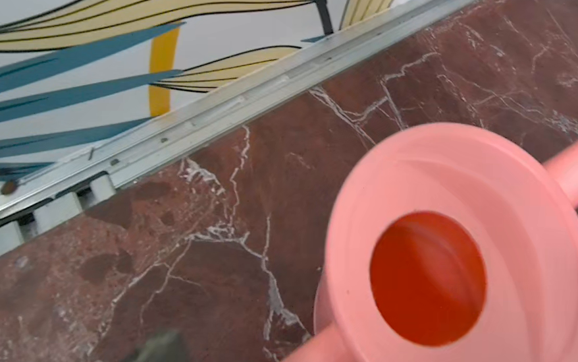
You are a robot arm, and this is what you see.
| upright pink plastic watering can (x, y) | <511, 178> |
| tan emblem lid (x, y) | No tan emblem lid in this image |
